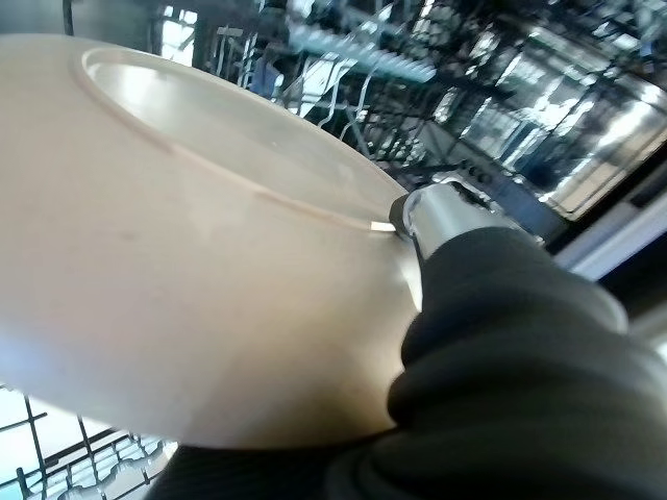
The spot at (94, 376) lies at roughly 5.8 centimetres from the camera.
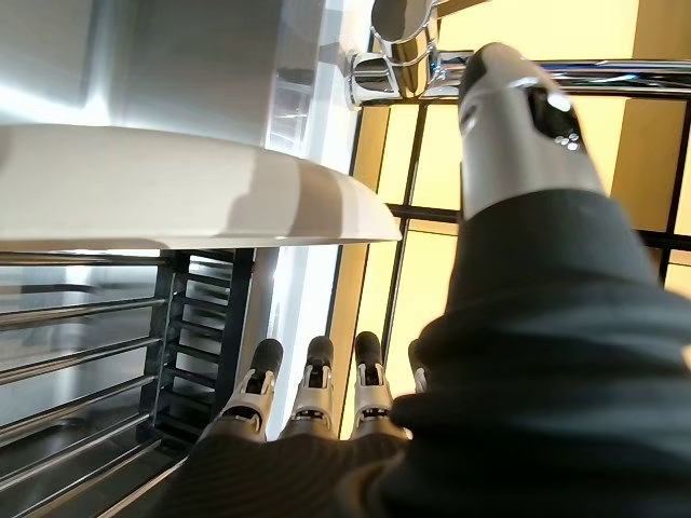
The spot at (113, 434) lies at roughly 24.3 centimetres from the camera.
